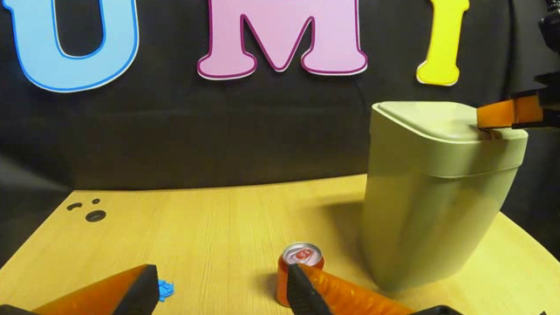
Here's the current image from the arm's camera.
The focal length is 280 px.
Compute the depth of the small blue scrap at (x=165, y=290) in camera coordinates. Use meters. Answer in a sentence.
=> The z-distance from the camera to the small blue scrap at (x=165, y=290) is 0.386 meters.
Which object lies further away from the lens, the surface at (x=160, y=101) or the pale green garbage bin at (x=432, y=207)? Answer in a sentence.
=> Of the surface at (x=160, y=101) and the pale green garbage bin at (x=432, y=207), the more distant from the viewpoint is the surface at (x=160, y=101).
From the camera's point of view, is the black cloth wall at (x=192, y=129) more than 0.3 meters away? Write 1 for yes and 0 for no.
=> 1
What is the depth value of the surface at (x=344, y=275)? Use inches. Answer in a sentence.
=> The estimated depth of the surface at (x=344, y=275) from the camera is 17.5 inches.
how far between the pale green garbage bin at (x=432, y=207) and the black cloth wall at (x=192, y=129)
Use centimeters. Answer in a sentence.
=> The distance from the pale green garbage bin at (x=432, y=207) to the black cloth wall at (x=192, y=129) is 49.4 centimeters.
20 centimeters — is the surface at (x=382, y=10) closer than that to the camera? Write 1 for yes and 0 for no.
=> 0
